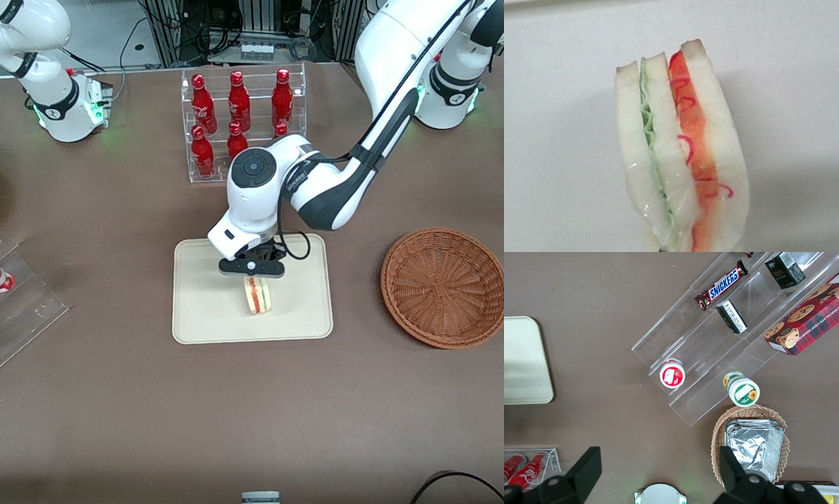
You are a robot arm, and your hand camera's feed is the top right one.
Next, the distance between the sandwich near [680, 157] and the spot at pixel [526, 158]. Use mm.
Around 172 mm
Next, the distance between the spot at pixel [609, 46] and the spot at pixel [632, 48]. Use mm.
Around 15 mm
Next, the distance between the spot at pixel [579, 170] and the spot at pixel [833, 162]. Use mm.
Around 171 mm
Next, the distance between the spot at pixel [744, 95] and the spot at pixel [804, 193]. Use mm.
Around 78 mm
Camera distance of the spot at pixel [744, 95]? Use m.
Around 0.260 m
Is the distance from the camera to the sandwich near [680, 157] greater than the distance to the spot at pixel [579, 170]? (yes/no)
No
